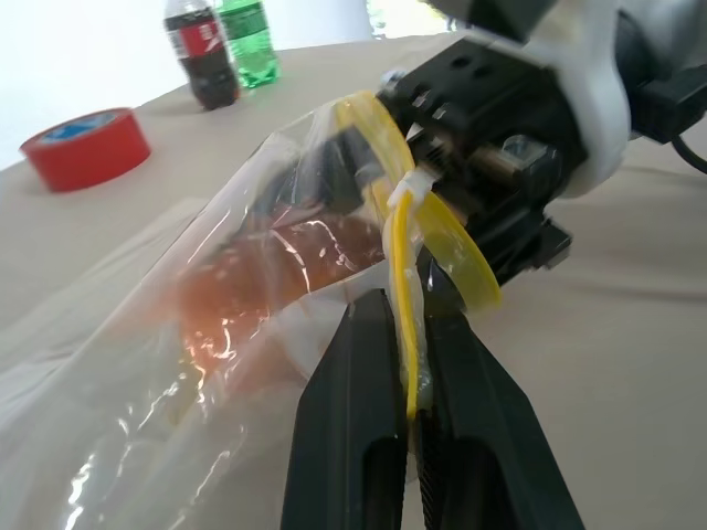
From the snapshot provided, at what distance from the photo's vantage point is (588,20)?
0.346 ft

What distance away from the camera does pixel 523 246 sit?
12.7 cm

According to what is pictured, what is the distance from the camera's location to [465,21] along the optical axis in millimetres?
106

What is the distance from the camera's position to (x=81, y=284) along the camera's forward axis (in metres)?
0.274

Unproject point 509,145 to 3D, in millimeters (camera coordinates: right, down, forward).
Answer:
(42, -33, 115)

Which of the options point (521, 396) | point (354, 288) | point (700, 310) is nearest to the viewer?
point (521, 396)

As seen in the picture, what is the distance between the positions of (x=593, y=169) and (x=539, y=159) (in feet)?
0.107

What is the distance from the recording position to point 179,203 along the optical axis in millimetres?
345

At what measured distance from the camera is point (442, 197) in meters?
0.130

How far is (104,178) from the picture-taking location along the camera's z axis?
1.420 feet

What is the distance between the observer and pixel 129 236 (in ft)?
1.035

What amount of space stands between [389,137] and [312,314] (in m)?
0.052

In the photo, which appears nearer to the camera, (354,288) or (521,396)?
(521,396)

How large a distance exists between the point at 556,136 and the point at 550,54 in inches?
0.84

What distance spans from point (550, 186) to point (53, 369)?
234mm

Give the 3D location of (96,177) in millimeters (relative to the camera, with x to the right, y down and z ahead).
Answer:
(-258, -92, 429)

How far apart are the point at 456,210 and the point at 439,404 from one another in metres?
0.077

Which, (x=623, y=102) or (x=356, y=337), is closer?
(x=356, y=337)

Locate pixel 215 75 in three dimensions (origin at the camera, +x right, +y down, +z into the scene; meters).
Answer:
(-0.171, -0.240, 0.533)

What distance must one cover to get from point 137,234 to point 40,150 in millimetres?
192

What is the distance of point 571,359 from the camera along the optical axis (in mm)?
149

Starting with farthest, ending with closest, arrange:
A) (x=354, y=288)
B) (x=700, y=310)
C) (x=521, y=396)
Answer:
(x=700, y=310), (x=354, y=288), (x=521, y=396)

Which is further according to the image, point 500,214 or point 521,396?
point 500,214
